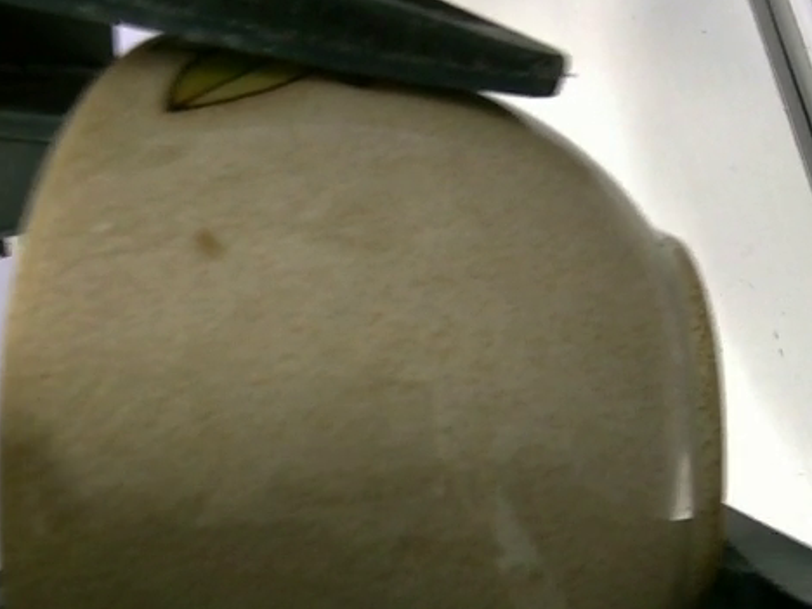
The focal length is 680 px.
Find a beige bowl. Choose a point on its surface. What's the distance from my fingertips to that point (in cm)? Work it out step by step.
Where the fingertips would meet: pixel (468, 460), depth ≈ 14.9 cm
Beige bowl: pixel (361, 425), depth ≈ 6.5 cm
Ahead = object depth − fingertip depth = 6.5 − 14.9 = -8.4 cm
Right of the fingertips ≈ -0.7 cm
Down from the fingertips ≈ -1.3 cm
Total distance = √(ahead² + right² + down²) = √((-8.4)² + (-0.7)² + (-1.3)²) = 8.5 cm
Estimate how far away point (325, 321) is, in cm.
6.5
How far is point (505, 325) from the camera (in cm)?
7.2
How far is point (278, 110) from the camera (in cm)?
7.2
